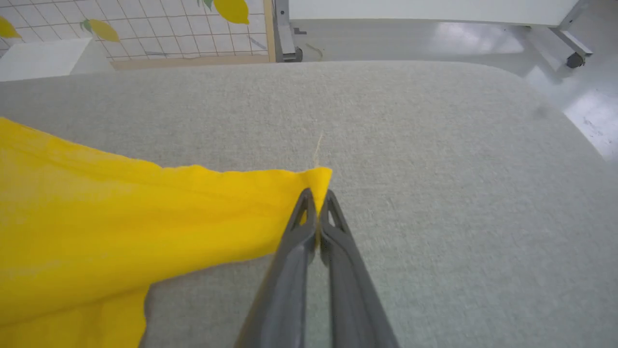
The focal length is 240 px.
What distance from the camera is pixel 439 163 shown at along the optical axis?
17.0cm

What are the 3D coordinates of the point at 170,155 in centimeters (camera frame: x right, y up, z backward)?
(-9.1, 1.1, -15.5)

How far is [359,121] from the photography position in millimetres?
186

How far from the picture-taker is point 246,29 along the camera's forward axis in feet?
2.072

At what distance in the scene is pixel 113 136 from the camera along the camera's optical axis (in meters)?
0.163

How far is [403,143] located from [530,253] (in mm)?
102

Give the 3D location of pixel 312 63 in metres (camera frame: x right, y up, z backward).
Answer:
(0.003, 0.111, -0.243)

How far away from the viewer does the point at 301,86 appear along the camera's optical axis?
0.208 meters

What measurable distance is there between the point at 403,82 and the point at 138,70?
0.244m

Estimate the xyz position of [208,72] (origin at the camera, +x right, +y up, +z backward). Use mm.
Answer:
(-93, 92, -217)

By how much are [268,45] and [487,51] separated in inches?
34.41

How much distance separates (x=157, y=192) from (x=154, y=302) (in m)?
0.055

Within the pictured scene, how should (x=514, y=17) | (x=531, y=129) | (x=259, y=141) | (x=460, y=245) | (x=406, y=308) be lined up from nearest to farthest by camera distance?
(x=406, y=308), (x=460, y=245), (x=259, y=141), (x=531, y=129), (x=514, y=17)

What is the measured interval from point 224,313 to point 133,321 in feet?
0.134

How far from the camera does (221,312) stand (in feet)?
0.359

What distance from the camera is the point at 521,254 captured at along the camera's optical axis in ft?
0.456

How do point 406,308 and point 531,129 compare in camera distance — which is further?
point 531,129

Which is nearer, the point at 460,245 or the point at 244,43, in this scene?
the point at 460,245

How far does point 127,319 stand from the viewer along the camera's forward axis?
0.105 metres

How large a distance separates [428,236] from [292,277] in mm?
105

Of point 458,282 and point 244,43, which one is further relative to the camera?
point 244,43

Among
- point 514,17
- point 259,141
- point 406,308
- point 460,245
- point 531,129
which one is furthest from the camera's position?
point 514,17

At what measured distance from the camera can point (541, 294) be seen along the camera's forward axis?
0.419ft
